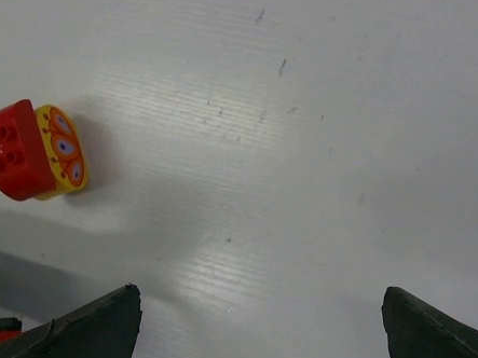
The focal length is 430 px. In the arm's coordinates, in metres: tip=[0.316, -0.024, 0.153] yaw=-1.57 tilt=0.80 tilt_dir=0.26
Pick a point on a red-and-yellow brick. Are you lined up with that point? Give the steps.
Red-and-yellow brick: pixel (32, 148)
Spot straight below the gripper: (321, 248)
Error right in the image: about -0.182 m
Error up in the image: about 0.066 m
Image right, in the arm's axes = (cos(yaw), sin(yaw)) = (cos(-1.57), sin(-1.57)) = (0.001, -1.000)
Image up, in the arm's axes = (-sin(yaw), cos(yaw)) = (1.000, 0.001)
Move = error right * image right + error up * image up = -0.182 * (0.001, -1.000) + 0.066 * (1.000, 0.001) = (0.066, 0.182) m
Goal = tip + move = (0.316, -0.024) + (0.066, 0.182) = (0.382, 0.158) m
Length of the move = sqrt(0.066^2 + 0.182^2) = 0.194 m
Lined up (within 0.02 m)? 0.194 >= 0.02, so no
